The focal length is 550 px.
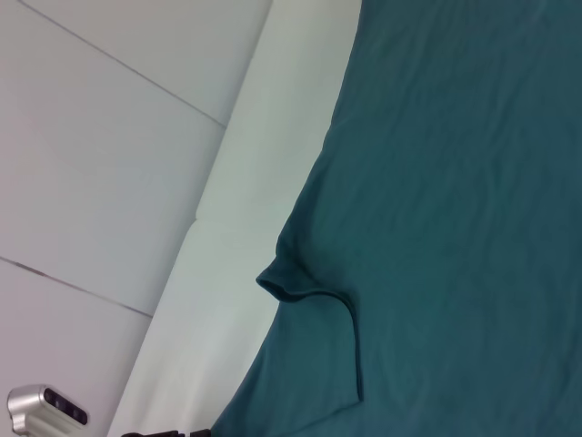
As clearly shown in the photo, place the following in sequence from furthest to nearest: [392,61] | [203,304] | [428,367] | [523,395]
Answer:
[203,304] → [392,61] → [428,367] → [523,395]

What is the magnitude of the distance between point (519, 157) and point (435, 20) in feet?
0.821

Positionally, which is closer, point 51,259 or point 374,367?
point 374,367

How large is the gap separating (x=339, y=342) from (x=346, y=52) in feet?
1.412

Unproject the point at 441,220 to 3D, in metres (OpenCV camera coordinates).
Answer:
(0.117, 0.000, 0.447)

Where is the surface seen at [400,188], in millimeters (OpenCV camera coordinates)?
(96, -30, 512)

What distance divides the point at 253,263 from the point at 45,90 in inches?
19.06

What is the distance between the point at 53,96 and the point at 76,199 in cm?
17.4

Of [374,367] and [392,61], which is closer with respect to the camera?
[374,367]

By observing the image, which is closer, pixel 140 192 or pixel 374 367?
pixel 374 367

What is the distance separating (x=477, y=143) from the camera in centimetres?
45.2

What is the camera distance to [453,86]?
51.5 centimetres

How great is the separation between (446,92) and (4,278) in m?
0.688

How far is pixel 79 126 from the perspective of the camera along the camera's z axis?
3.023ft

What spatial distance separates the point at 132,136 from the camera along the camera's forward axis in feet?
3.172

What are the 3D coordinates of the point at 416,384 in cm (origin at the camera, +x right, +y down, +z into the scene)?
(8.5, 11.7, 39.4)

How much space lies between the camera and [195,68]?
3.449 ft

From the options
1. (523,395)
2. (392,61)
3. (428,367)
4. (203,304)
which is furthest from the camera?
(203,304)

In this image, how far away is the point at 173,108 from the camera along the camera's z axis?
1.015 metres

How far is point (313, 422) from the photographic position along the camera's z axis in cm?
46.7

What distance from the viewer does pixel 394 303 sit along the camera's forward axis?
449 millimetres

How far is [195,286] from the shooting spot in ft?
2.720

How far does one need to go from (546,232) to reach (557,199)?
2.4cm
